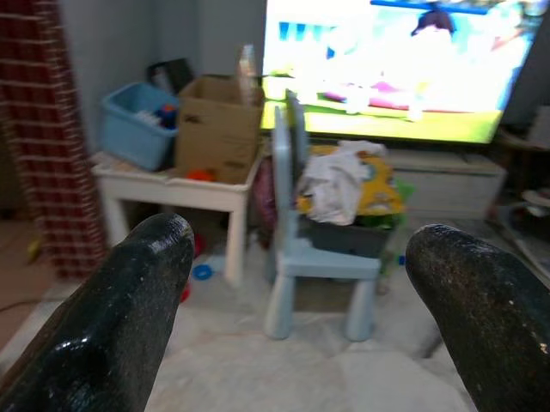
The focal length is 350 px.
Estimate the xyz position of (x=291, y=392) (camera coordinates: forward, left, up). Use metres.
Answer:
(0.929, -0.034, -0.497)

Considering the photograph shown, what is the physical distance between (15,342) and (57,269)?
24.1cm

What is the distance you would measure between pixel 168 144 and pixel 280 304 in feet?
1.992

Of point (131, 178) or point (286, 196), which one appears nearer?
point (286, 196)

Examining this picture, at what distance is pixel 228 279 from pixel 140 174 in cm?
45.5

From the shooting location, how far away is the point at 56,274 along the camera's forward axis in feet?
3.744

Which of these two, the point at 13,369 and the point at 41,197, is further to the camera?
the point at 41,197

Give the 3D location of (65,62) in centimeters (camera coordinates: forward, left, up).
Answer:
(90.3, 55.3, 37.3)

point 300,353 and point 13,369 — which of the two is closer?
point 13,369

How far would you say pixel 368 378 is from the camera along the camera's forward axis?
98.2 centimetres

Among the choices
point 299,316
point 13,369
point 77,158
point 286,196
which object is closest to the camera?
point 13,369

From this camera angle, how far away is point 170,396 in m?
0.895

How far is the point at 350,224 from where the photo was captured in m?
0.952

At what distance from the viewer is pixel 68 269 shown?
44.68 inches

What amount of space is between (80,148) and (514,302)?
1102 millimetres

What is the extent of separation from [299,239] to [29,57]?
2.762 ft

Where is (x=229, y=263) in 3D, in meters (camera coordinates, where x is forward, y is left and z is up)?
(1.183, 0.165, -0.193)

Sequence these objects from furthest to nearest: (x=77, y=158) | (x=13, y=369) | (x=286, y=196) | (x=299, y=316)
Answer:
(x=299, y=316)
(x=77, y=158)
(x=286, y=196)
(x=13, y=369)

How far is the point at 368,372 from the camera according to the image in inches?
39.24

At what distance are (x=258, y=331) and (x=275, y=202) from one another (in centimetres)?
41.4

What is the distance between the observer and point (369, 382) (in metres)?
0.972

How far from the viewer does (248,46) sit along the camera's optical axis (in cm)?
111.4

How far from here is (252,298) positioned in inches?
46.90
